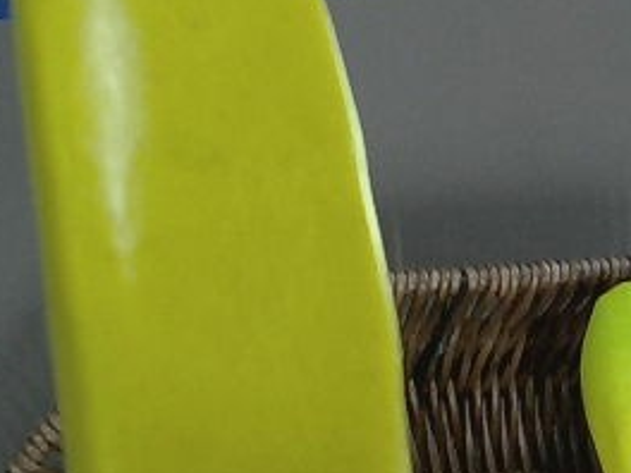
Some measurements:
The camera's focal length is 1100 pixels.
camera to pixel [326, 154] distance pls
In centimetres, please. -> 11.4 centimetres.
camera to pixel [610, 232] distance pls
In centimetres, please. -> 38.7 centimetres.
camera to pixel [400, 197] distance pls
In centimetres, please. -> 36.7 centimetres.
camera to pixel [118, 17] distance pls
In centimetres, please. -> 10.9 centimetres.
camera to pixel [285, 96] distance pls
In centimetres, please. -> 11.2 centimetres.
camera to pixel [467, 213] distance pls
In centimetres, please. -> 37.3 centimetres.
